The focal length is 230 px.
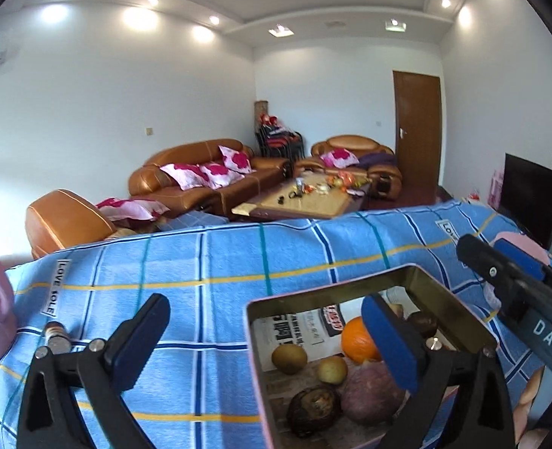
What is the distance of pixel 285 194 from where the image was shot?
1.73 metres

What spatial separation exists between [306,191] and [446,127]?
3.29 metres

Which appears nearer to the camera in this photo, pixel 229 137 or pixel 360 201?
pixel 360 201

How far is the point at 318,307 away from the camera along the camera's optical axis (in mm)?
226

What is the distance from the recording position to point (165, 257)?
0.868 ft

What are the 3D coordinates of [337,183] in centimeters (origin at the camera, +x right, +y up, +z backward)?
(50.3, 33.8, -183.3)

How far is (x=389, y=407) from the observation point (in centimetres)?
9.7

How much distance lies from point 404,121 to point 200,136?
10.900ft

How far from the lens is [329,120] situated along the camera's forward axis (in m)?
3.75

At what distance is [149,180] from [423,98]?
167.44 inches

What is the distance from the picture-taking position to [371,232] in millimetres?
297

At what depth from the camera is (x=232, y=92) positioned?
132.93 inches

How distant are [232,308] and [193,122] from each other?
10.214 feet

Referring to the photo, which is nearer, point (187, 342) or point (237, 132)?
point (187, 342)

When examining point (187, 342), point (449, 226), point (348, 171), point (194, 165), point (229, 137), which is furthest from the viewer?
point (229, 137)

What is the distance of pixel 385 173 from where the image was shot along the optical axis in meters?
2.77

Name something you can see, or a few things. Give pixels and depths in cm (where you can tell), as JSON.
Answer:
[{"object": "brownish-green round fruit", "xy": [289, 357], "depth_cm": 16.5}, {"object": "tray", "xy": [257, 349]}, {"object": "blue checked cloth", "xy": [204, 296], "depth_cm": 23.9}]

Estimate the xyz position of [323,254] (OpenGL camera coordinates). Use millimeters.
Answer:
(59, -36, -277)
